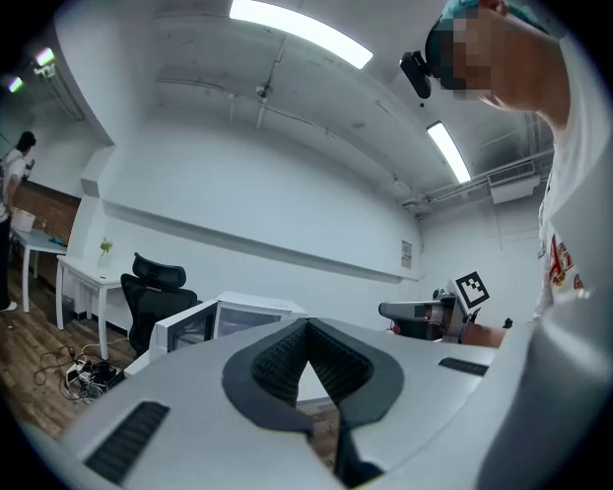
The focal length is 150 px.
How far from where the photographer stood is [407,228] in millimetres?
2816

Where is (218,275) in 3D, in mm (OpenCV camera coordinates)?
(-979, 339, 1493)

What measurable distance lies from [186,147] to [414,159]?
333.6 cm

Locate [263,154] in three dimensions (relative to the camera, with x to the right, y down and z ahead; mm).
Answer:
(-571, -1215, 1772)

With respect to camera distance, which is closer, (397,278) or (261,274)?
(261,274)

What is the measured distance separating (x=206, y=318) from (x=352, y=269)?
6.718ft

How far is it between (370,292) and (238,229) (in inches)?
84.82

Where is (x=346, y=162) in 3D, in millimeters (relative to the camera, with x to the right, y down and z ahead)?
(661, -1377, 2244)

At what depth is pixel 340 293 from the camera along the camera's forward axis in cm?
206.6

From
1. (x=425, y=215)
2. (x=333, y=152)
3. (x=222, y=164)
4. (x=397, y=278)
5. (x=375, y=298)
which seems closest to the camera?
(x=222, y=164)

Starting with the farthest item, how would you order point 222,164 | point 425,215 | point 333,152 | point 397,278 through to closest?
point 425,215, point 397,278, point 333,152, point 222,164

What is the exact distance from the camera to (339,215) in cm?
210.1

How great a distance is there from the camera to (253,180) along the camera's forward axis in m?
1.671

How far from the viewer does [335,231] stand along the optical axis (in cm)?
202.8

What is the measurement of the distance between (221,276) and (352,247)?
175.0 cm

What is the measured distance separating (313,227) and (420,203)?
244.0 cm

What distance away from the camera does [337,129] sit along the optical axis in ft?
5.869

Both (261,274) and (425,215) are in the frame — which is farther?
(425,215)

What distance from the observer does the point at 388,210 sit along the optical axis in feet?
8.592

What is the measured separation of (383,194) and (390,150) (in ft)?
2.900

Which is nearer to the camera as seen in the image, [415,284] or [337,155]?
[337,155]

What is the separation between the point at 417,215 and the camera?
302.4 centimetres

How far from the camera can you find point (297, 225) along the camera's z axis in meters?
1.816
